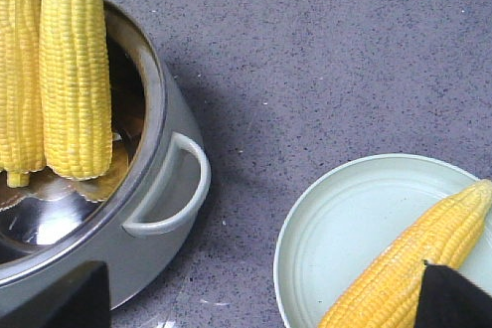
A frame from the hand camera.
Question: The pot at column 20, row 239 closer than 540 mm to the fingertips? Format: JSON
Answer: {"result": true}

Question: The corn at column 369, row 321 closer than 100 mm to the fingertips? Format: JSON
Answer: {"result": false}

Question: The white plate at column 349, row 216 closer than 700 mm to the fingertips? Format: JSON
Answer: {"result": true}

